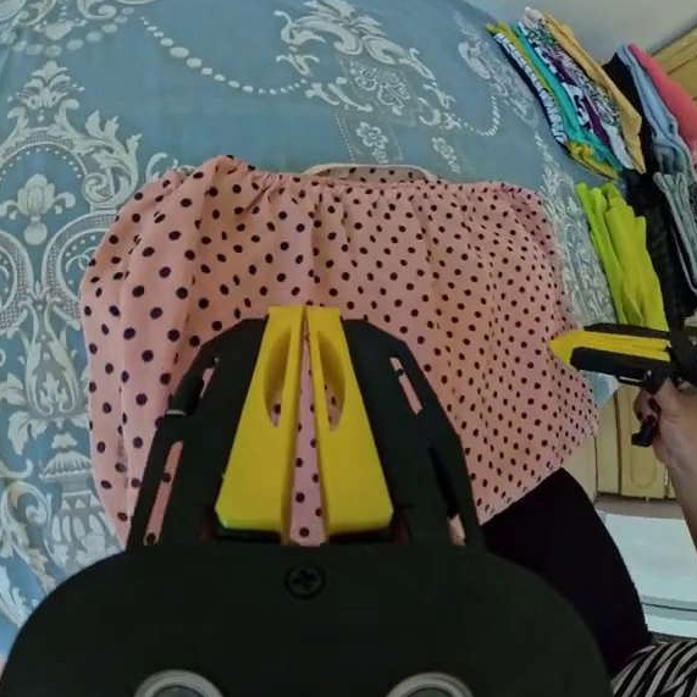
Looking through the camera, the spot at x=104, y=546 is about 17 cm away.
The depth of the spot at x=482, y=359 exceeds that of the spot at x=111, y=314 by 14 cm.
Of the pair the spot at x=477, y=410 and the spot at x=59, y=210, the one farther out is the spot at x=477, y=410.
The distance between the camera and the spot at x=271, y=261 comes out to 24 cm.
From where the picture was taken, the spot at x=503, y=293 is about 35 cm away.
Measured point to point, the spot at x=503, y=293 and the spot at x=477, y=410 are 13 cm apart.
The real-world distance between the spot at x=271, y=261 and the spot at x=111, y=314 is approximately 12 cm.
The vector from the spot at x=104, y=546 to the spot at x=482, y=359 has a length of 34 cm.
